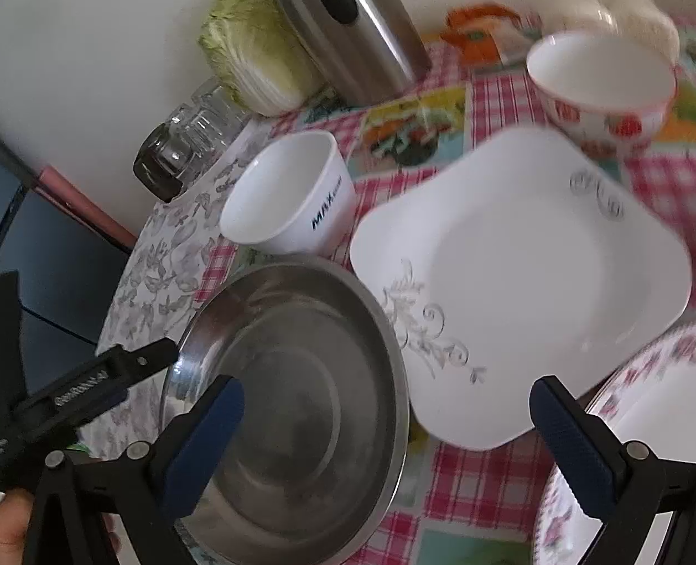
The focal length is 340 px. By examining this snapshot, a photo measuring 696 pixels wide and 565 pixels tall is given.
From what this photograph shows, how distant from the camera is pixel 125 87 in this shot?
1.943 ft

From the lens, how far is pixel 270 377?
0.251 metres

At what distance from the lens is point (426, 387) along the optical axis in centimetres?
16.2

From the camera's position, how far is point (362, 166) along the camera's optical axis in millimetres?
301

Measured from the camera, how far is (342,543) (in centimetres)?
14.1

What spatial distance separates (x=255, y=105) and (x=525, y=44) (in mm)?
350

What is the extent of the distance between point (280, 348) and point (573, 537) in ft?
0.763

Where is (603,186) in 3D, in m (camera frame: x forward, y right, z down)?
(0.153, 0.149, -0.058)

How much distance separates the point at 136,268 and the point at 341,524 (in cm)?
53.9

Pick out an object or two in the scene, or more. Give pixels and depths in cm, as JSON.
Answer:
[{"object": "desk", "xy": [486, 482], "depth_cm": 14.4}, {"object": "white square plate", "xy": [519, 277], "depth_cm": 17.8}]

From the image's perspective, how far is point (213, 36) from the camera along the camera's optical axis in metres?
0.309

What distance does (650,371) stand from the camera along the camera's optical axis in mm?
107

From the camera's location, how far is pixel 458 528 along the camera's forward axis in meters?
0.137

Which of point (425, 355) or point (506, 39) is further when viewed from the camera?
point (506, 39)

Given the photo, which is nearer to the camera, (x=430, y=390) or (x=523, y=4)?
(x=430, y=390)

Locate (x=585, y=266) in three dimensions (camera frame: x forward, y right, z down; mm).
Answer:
(156, 132, -9)

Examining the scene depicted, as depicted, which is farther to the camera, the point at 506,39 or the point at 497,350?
the point at 506,39
